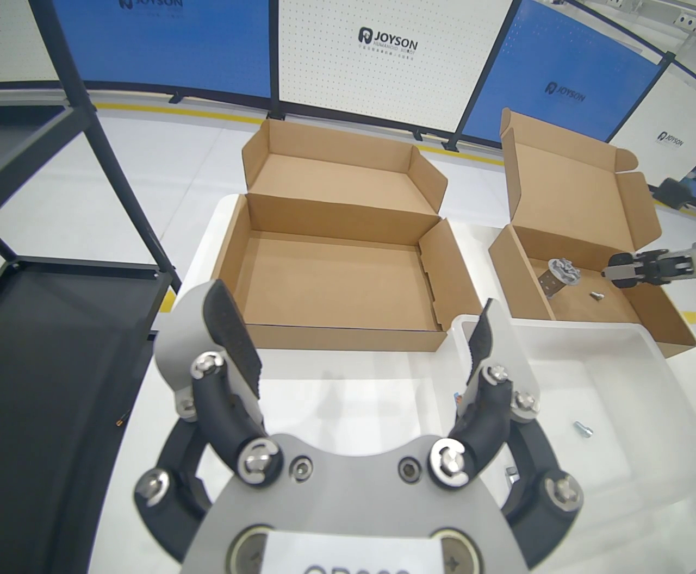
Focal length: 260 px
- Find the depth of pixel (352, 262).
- Looks like 430 mm.
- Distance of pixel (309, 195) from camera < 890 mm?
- Yes.
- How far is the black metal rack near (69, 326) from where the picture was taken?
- The black metal rack near (69, 326) sits about 448 mm away.
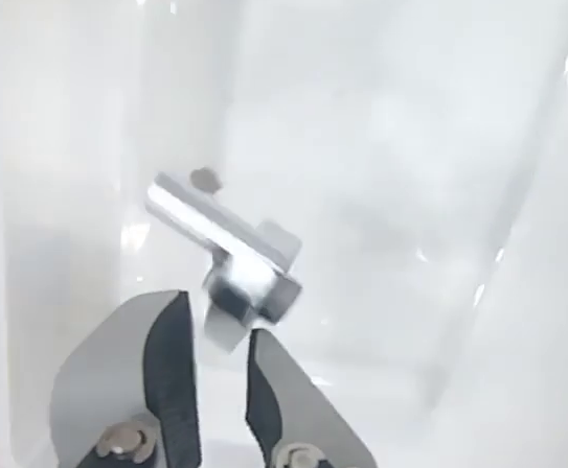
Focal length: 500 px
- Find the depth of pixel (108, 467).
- Looks like 79 mm.
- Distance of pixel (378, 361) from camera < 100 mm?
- No.
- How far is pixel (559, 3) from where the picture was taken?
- Pixel (559, 3) sits about 215 mm away.
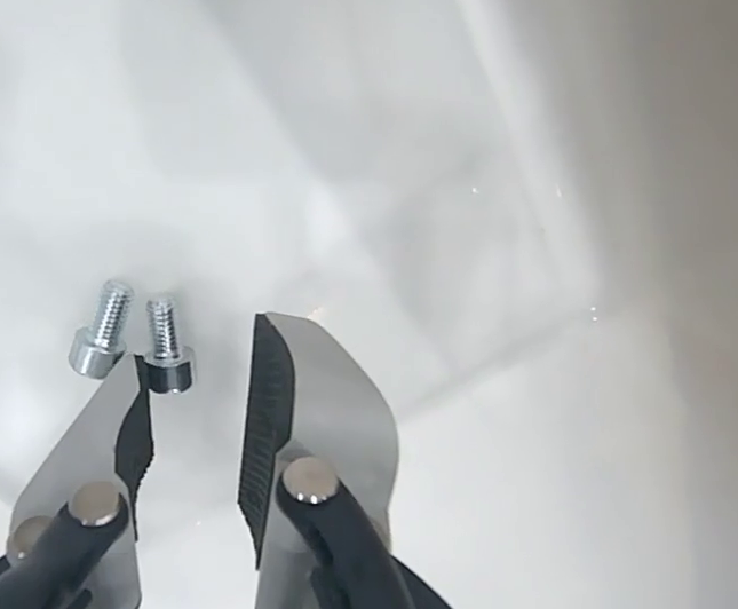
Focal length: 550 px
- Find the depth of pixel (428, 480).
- Looks like 192 mm.
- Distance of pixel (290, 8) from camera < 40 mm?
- No.
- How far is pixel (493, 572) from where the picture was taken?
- Pixel (493, 572) sits about 232 mm away.
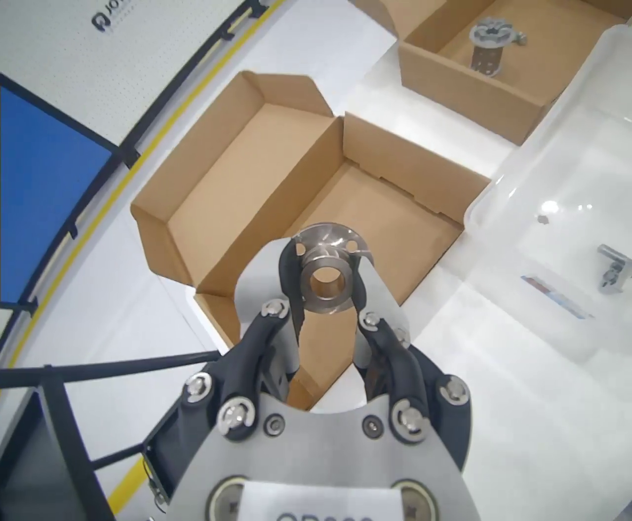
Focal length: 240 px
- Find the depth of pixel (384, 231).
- Looks like 322 mm.
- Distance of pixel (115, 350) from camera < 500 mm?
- No.
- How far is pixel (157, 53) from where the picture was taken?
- Pixel (157, 53) sits about 1298 mm away.
